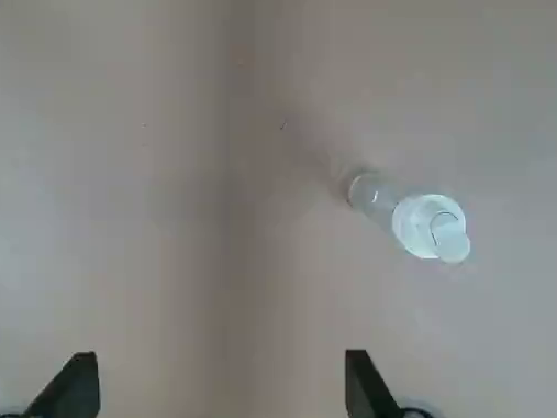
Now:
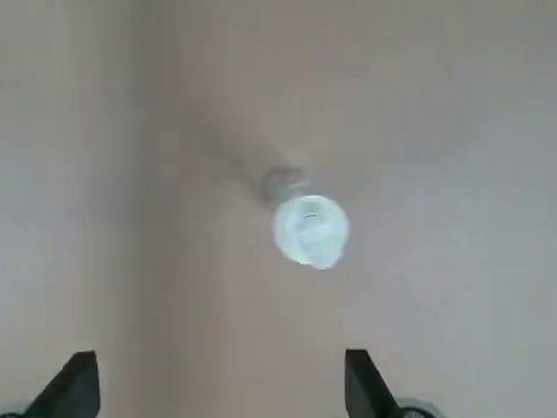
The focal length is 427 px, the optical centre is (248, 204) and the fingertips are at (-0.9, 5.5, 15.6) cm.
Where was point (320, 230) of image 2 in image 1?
[450, 227]
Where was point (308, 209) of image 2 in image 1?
[432, 207]
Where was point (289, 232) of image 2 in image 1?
[413, 229]
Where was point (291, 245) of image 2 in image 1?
[416, 241]
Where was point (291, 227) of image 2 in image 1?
[415, 224]
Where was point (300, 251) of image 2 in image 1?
[426, 246]
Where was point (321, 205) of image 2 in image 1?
[444, 204]
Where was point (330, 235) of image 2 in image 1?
[459, 232]
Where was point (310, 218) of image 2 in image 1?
[443, 215]
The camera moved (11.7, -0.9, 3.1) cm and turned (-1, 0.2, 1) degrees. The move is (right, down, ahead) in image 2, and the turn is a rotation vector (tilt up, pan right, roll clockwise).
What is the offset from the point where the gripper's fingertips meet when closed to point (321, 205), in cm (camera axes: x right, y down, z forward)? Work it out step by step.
Match in image 1: (444, 204)
Lens distortion: small
Corrected for the turn = (444, 204) rotated by (1, -0.2, -1) degrees = (442, 193)
Disparity in x = 442 − 321 = 121 px
Pixels from centre = 442 − 248 = 194 px
Depth = (focal length × move right − pixels from centre × move ahead) ÷ disparity = (427 × 11.7 − 194 × 3.1) ÷ 121 = (4995.9 − 601.4) ÷ 121 = 4394.5 ÷ 121 = 36.3 cm
Right of the camera = (x − centre x) × depth ÷ focal length = (321 − 248) × 36.3 ÷ 427 = 6.2 cm
Down from the camera = (y − centre y) × depth ÷ focal length = (205 − 204) × 36.3 ÷ 427 = 0.1 cm
Offset = (right, down, depth) − fingertips = (6.2, 0.1, 36.3) − (-0.9, 5.5, 15.6) = (7.1, -5.4, 20.7) cm
Between the fingers? no
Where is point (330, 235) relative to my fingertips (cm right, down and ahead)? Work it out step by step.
Match in image 1: (459, 232)
Lens distortion: small
Corrected for the turn = (459, 232) rotated by (1, -0.2, -1) degrees = (457, 221)
Disparity in x = 457 − 330 = 127 px
Pixels from centre = 457 − 248 = 209 px
Depth = (focal length × move right − pixels from centre × move ahead) ÷ disparity = (427 × 11.7 − 209 × 3.1) ÷ 127 = (4995.9 − 647.9) ÷ 127 = 4348 ÷ 127 = 34.2 cm
Right of the camera = (x − centre x) × depth ÷ focal length = (330 − 248) × 34.2 ÷ 427 = 6.6 cm
Down from the camera = (y − centre y) × depth ÷ focal length = (235 − 204) × 34.2 ÷ 427 = 2.5 cm
Offset = (right, down, depth) − fingertips = (6.6, 2.5, 34.2) − (-0.9, 5.5, 15.6) = (7.5, -3.0, 18.6) cm
Between the fingers? no
